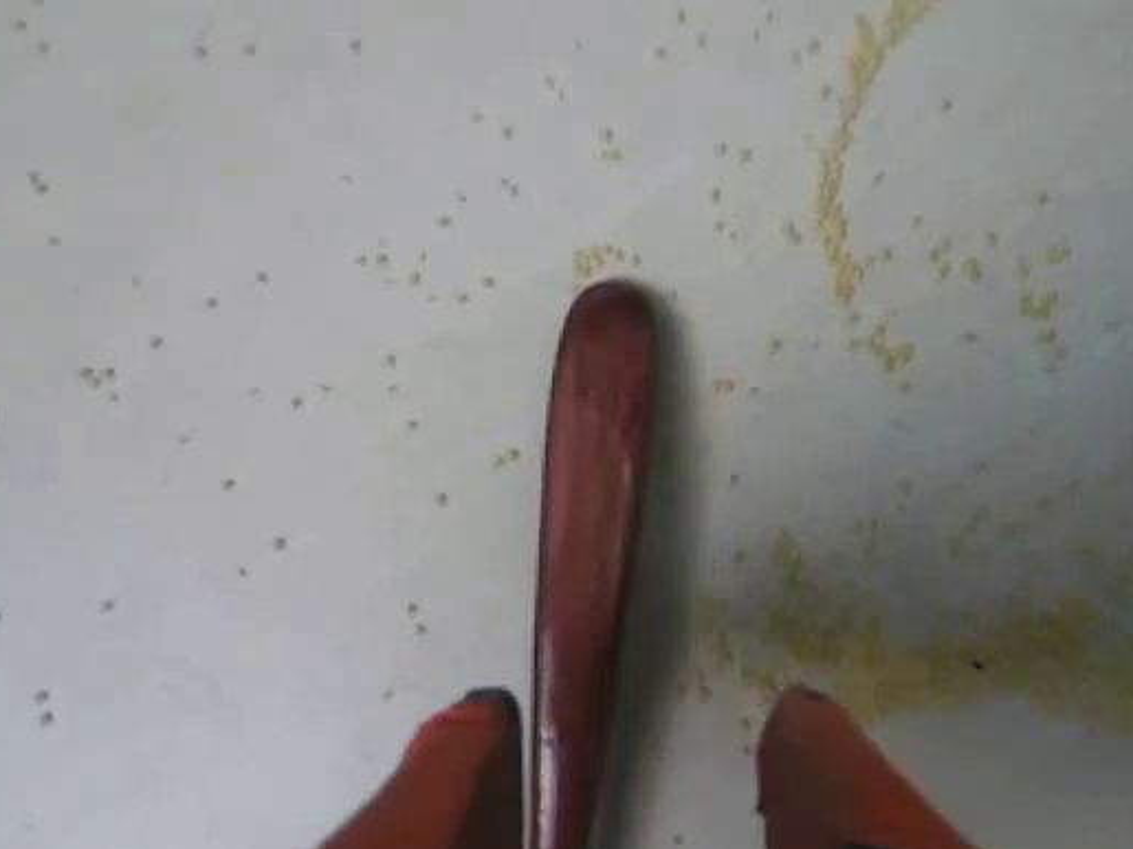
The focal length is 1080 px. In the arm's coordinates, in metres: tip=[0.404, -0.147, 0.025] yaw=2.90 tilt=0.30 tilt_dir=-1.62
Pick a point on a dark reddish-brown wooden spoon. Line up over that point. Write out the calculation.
Dark reddish-brown wooden spoon: pixel (606, 368)
Spot straight below the gripper: (665, 691)
Error right in the picture ≈ -0.008 m
Error up in the picture ≈ 0.045 m
Picture right, in the arm's axes = (cos(yaw), sin(yaw)) = (cos(2.90), sin(2.90)) = (-0.971, 0.239)
Picture up, in the arm's axes = (-sin(yaw), cos(yaw)) = (-0.239, -0.971)
Move = error right × picture right + error up × picture up = -0.008 × (-0.971, 0.239) + 0.045 × (-0.239, -0.971) = (-0.003, -0.046) m
Goal = tip + move = (0.404, -0.147) + (-0.003, -0.046) = (0.401, -0.193) m
Length of the move = √((-0.003)² + (-0.046)²) = 0.046 m
Lined up to begin with (within 0.02 m)? 0.046 ≥ 0.02, so no
